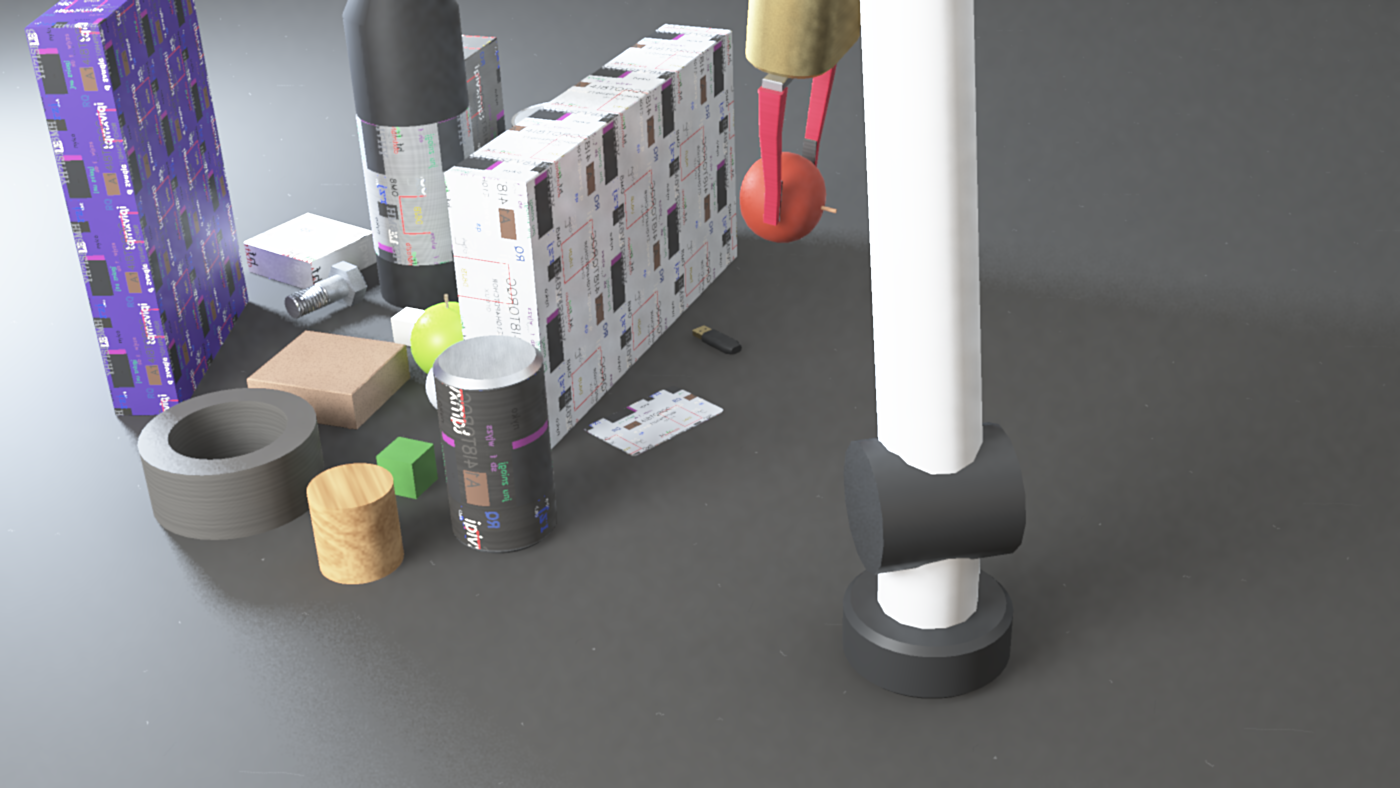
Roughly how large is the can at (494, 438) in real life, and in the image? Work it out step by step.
Real size ≈ 13.4 cm
Edges: (485, 335), (504, 552)
Apparent size = √((504 − 485)² + (552 − 335)²) = 218 px
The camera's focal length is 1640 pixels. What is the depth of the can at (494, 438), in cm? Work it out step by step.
Depth = focal length × real size / apparent size = 1640 × 13.4 / 218 = 100.8 cm
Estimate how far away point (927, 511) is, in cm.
82.8
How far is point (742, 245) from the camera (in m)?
1.412
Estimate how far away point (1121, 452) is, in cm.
109.2
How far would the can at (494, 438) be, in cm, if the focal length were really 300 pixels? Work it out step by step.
Depth = focal length × real size / apparent size = 300 × 13.4 / 218 = 18.4 cm
